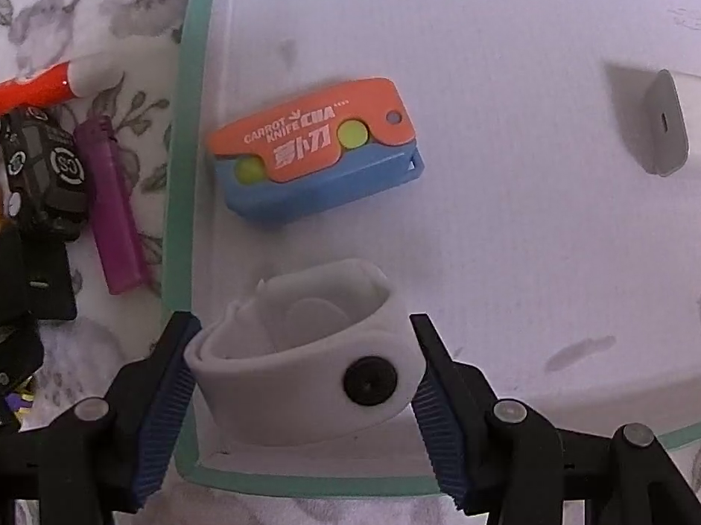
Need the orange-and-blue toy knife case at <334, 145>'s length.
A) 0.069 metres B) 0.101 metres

A

